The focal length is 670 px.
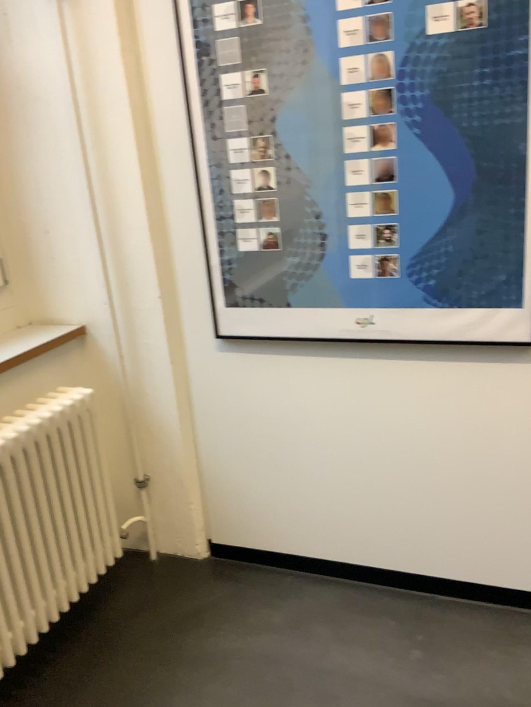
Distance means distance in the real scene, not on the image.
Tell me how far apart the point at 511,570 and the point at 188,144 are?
5.12 feet

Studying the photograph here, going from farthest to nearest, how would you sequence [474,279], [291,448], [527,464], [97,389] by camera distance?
[97,389] > [291,448] > [527,464] > [474,279]

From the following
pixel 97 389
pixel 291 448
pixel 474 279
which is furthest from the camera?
pixel 97 389

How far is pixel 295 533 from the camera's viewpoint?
2.23 meters

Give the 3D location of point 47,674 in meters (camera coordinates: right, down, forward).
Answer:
(-0.63, 0.92, 1.93)

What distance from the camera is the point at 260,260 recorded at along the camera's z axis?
1933 millimetres

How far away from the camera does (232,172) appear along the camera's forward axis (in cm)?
188

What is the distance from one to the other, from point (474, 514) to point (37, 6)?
76.7 inches

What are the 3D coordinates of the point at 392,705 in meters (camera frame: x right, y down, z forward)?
(0.33, 0.91, 1.72)

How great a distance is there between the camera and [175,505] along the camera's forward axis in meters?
2.35

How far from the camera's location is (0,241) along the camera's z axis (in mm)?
2142

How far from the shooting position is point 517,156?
5.23 feet

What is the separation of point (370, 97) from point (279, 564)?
1511 millimetres

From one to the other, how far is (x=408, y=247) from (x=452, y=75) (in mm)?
425

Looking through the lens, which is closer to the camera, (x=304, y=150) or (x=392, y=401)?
(x=304, y=150)

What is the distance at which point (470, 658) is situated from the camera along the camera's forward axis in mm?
1842

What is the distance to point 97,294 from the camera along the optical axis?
219 centimetres

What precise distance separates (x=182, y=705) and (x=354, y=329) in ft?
3.65

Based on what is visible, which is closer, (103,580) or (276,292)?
(276,292)

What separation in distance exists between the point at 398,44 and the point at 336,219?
17.7 inches

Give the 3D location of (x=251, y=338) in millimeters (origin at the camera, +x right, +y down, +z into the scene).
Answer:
(-43, -44, 2037)

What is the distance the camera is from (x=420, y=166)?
5.53ft

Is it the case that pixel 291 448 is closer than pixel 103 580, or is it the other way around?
pixel 291 448
